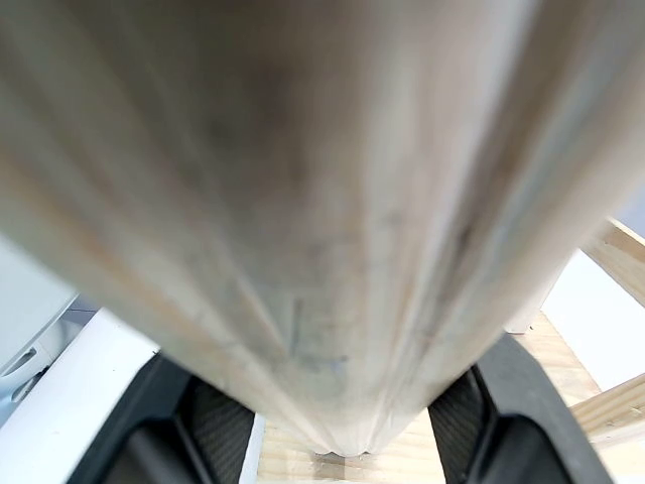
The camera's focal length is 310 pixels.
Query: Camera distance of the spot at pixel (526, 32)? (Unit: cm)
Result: I'd estimate 4.8 cm.
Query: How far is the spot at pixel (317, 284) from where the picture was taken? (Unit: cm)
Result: Close to 6.9 cm.
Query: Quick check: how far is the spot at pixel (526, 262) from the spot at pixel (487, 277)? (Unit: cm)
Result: Just about 1.1 cm.
